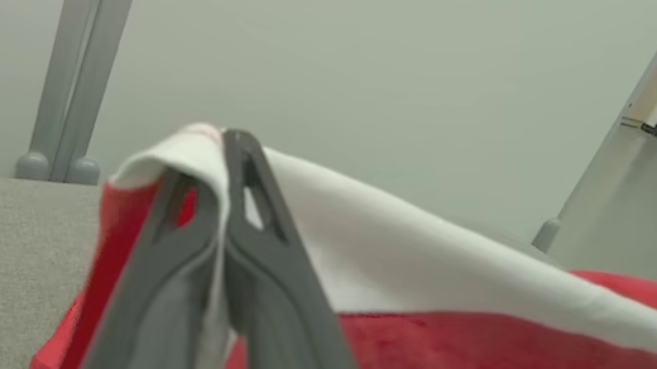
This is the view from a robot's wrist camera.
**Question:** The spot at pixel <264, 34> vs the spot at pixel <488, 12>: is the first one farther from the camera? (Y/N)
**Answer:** N

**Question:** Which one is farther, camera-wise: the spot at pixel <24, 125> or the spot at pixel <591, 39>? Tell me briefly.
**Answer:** Farther: the spot at pixel <591, 39>

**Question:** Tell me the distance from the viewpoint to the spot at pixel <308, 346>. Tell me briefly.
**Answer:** Approximately 0.069 m.

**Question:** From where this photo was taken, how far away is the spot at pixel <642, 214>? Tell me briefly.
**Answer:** Depth: 2.689 m.

